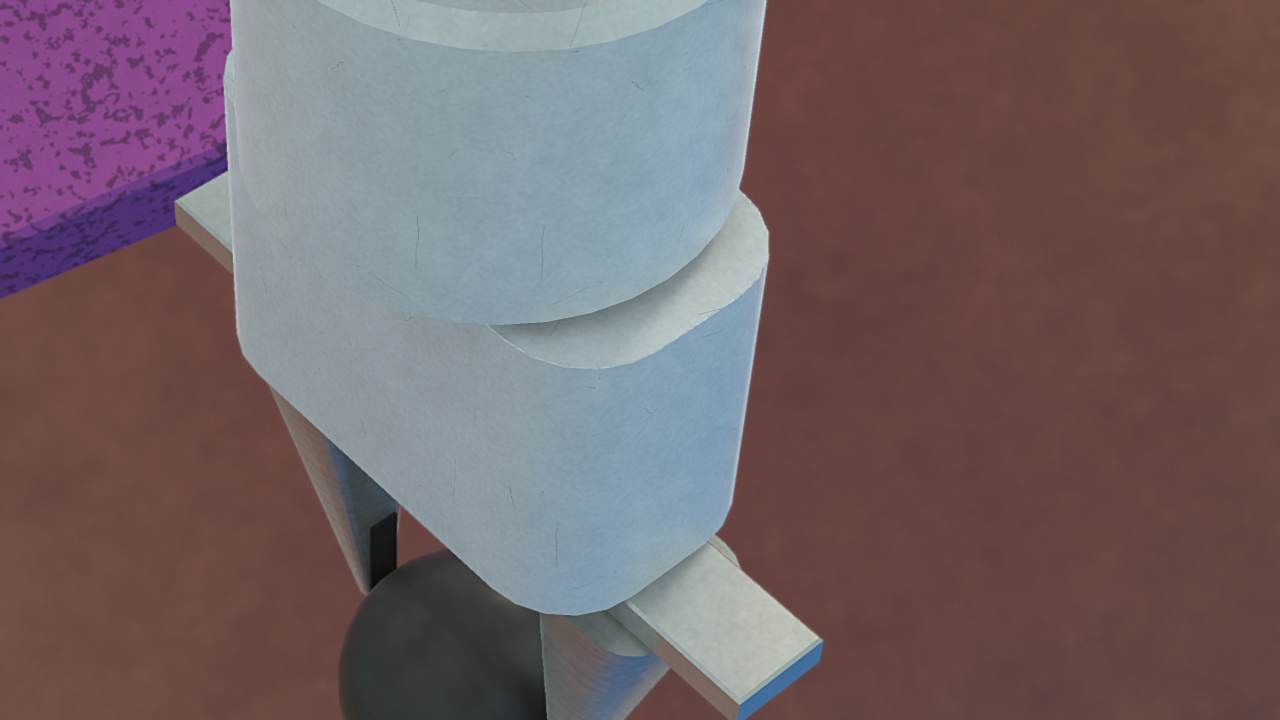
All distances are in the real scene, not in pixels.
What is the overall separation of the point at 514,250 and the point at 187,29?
0.386m

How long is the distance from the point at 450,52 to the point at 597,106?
19mm

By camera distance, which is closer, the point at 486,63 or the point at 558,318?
the point at 486,63

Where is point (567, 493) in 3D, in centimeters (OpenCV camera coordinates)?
(-0.9, 1.7, 37.3)

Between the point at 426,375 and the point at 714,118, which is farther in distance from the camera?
the point at 426,375

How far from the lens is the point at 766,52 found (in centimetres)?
162.8

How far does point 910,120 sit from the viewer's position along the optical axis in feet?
5.290

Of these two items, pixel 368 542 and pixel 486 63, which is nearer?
pixel 486 63

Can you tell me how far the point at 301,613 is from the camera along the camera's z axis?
151.0 cm

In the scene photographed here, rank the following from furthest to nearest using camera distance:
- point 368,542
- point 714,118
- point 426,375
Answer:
point 368,542 → point 426,375 → point 714,118

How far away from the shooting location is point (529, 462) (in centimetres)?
37.1

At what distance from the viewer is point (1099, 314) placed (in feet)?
5.148

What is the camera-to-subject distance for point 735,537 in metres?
1.524

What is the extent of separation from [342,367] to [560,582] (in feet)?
0.140

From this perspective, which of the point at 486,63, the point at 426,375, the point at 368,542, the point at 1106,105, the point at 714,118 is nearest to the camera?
the point at 486,63

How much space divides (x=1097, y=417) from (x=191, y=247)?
505 millimetres

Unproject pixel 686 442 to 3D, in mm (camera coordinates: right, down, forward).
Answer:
(6, 11, 379)

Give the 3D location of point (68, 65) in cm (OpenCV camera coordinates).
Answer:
(-14.1, -7.3, 70.9)

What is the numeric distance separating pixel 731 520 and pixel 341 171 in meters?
1.194

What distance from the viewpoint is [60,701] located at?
58.82 inches

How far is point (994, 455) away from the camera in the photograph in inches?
60.62

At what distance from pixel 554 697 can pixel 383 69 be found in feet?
0.438

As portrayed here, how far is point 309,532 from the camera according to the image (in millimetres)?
1527
